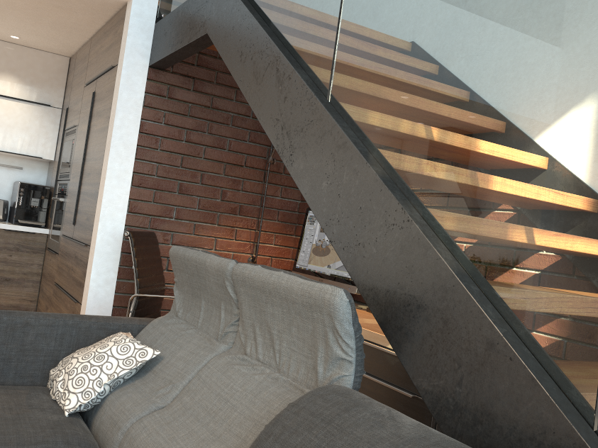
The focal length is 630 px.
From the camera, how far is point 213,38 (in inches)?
115

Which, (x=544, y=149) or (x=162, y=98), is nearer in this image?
(x=544, y=149)

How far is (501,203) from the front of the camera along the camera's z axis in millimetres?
1381

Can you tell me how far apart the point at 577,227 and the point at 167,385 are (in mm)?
1371

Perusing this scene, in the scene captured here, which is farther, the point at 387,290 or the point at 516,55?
the point at 387,290

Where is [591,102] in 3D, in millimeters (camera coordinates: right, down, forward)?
(561, -234, 1221)

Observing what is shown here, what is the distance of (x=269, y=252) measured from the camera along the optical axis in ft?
14.3

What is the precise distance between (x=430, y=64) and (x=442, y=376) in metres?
0.79

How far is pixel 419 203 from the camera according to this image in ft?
5.28

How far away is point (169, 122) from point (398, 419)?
9.98ft

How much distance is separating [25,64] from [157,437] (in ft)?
15.0

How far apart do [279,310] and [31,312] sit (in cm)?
115

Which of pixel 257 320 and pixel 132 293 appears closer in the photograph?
pixel 257 320

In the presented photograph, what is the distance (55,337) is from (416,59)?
170 cm

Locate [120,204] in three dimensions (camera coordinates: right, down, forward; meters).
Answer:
(-1.09, -0.12, 3.81)

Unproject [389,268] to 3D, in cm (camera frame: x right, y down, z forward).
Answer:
(23, 11, 161)

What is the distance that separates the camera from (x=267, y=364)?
6.04 feet

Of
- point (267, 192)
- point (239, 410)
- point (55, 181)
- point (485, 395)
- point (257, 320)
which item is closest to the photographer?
point (485, 395)

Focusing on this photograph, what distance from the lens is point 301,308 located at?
1.68m

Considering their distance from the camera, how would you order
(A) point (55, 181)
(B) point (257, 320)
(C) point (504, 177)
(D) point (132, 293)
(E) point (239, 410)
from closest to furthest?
1. (C) point (504, 177)
2. (E) point (239, 410)
3. (B) point (257, 320)
4. (D) point (132, 293)
5. (A) point (55, 181)

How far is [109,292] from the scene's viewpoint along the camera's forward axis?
381 cm

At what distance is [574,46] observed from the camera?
1271 millimetres

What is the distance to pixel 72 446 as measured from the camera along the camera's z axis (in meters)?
1.86
